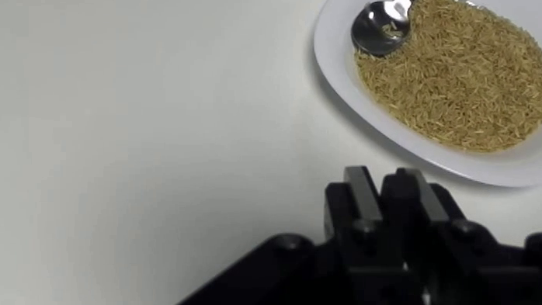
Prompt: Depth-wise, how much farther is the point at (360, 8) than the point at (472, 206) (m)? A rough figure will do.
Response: It's 0.05 m deeper.

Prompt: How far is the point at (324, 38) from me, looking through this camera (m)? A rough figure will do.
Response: Looks like 0.38 m.

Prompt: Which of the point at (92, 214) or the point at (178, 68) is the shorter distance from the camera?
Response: The point at (92, 214) is closest.

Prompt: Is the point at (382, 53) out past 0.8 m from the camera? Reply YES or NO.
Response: NO.

